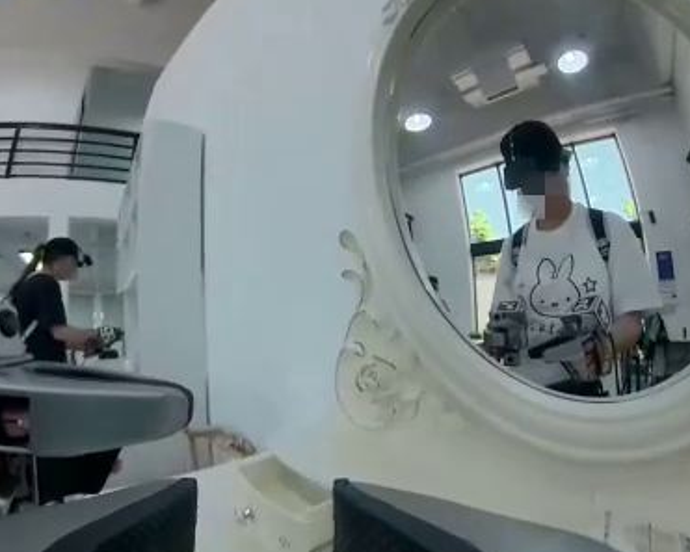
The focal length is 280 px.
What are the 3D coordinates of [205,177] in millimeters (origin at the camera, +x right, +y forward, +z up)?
(-538, 1050, 425)

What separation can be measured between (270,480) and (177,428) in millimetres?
316

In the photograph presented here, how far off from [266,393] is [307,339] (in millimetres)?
214

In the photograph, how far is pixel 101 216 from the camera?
2.501 m

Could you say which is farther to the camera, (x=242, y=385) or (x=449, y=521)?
(x=242, y=385)

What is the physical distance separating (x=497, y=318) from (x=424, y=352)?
0.092 metres

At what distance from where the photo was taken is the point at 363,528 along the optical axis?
6.9cm

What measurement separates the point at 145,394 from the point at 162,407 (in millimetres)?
10

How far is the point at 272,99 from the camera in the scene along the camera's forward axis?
717 millimetres

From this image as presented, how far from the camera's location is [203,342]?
93.5 cm

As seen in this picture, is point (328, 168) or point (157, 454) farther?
point (157, 454)

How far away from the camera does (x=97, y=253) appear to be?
9.329 ft

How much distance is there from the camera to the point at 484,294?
1.118ft

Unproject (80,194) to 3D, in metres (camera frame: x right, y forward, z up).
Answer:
(-2.926, 2.373, 1.153)

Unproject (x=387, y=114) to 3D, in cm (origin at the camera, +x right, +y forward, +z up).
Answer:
(7.5, 44.0, 25.2)

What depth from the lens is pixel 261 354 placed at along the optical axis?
2.202 ft

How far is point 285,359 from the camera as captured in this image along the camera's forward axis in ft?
1.981

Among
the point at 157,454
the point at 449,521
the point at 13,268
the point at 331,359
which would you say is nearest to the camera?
the point at 449,521

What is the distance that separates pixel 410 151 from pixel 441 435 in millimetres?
392

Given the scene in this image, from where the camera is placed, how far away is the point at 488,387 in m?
0.286

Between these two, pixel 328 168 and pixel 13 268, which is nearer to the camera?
pixel 328 168

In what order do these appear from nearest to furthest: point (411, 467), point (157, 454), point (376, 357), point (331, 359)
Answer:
point (411, 467), point (376, 357), point (331, 359), point (157, 454)

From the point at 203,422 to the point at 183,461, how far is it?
0.168 meters
